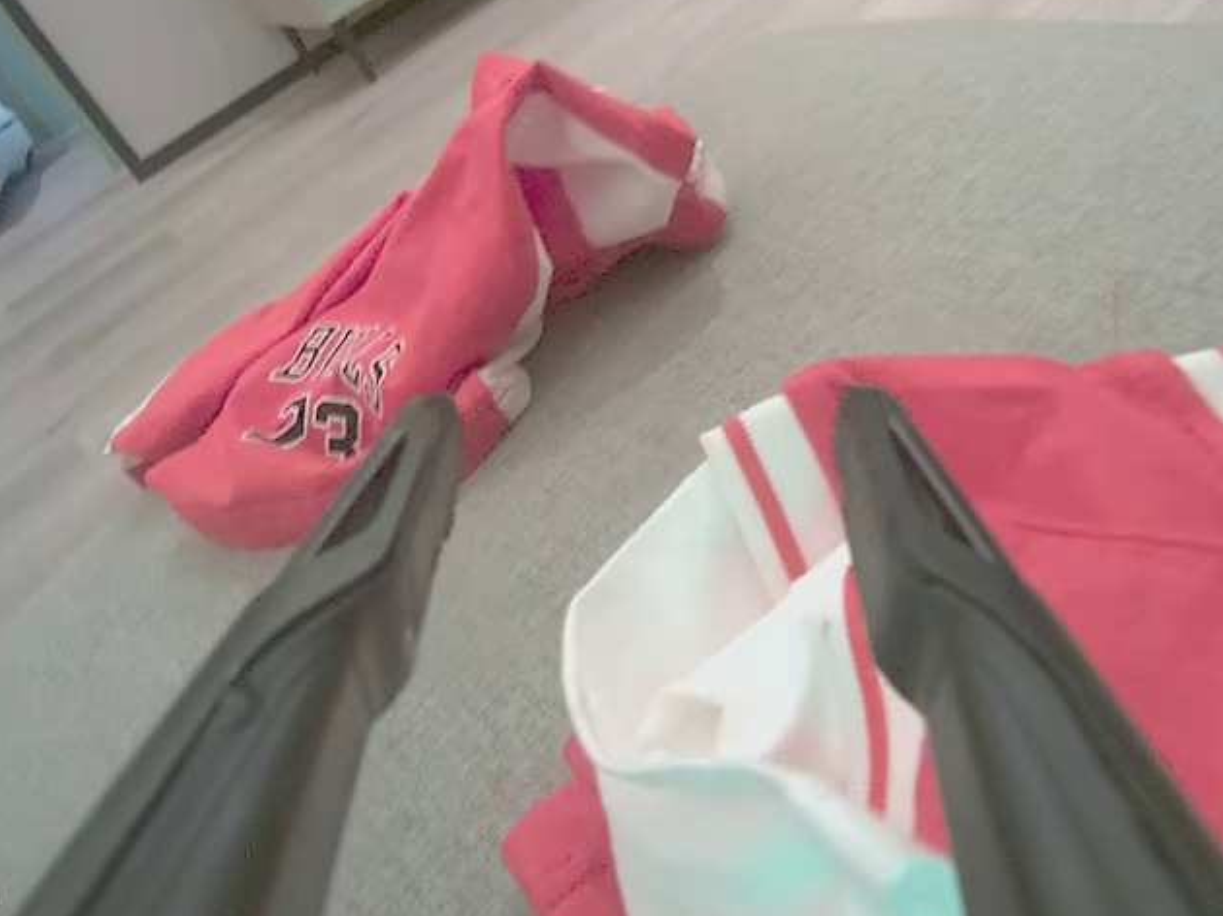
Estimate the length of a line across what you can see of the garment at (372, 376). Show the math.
True size ~ 18.8 cm
Opposite edges: (214, 538), (637, 108)
Size in pixels = sqrt((637 - 214)**2 + (538 - 108)**2) = 603 px
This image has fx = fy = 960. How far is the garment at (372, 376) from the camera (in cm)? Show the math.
Depth = focal length * true size / size in pixels = 960 * 18.8 / 603 = 29.9 cm
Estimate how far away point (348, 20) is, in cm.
198.2
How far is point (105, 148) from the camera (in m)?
2.063
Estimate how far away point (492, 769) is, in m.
0.204
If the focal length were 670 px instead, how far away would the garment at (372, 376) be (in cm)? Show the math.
Depth = focal length * true size / size in pixels = 670 * 18.8 / 603 = 20.9 cm
